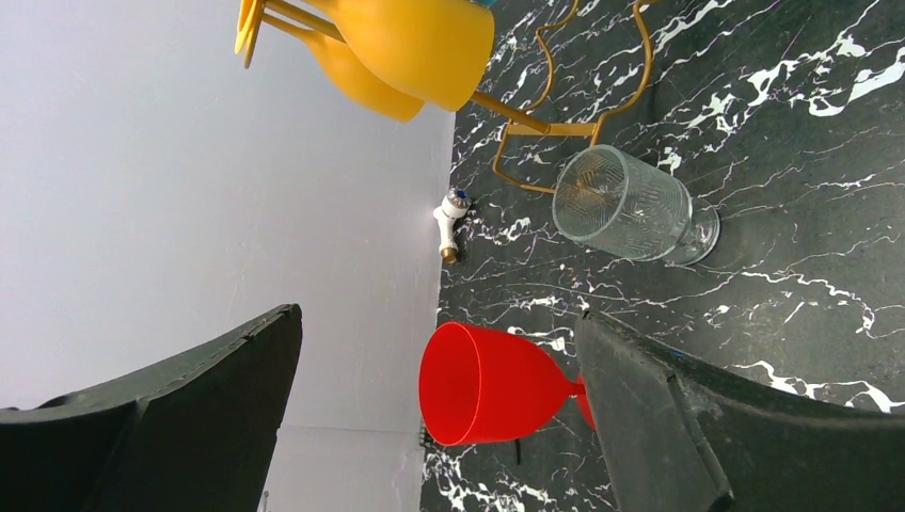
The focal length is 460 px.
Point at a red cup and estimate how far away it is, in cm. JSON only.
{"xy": [494, 388], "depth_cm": 29.0}
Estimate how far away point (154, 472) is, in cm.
7.4
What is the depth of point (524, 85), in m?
0.62
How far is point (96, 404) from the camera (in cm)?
7.1
